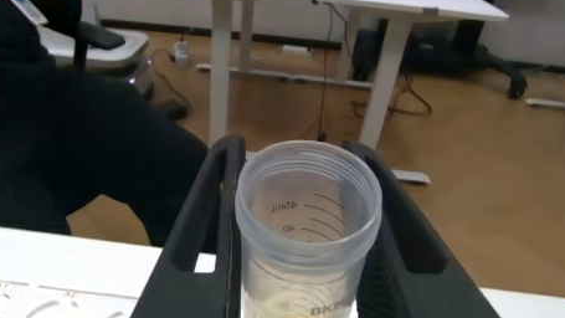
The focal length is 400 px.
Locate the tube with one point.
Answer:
(308,252)

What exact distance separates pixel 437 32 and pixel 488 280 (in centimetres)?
211.2

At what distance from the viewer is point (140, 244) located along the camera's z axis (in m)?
1.272

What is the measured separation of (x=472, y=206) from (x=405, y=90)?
3.567 feet

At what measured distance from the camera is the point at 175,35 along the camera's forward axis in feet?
9.882

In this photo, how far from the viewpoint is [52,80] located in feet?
2.363

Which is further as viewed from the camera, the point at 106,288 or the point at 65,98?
the point at 65,98

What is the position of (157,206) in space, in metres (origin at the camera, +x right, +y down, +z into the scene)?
(-0.251, 0.096, 0.790)

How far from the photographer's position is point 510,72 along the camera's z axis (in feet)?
8.321

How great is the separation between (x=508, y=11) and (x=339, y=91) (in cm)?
142.0

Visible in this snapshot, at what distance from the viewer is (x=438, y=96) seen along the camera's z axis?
2.466 m

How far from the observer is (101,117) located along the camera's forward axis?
2.444ft

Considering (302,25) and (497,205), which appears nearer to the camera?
(497,205)

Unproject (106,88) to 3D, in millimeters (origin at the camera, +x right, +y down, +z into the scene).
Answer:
(-354, -140, 792)

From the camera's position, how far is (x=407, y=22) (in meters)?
1.339

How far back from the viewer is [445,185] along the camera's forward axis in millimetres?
1703

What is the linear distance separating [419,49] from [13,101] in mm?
2495

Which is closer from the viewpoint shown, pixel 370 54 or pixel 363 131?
pixel 363 131
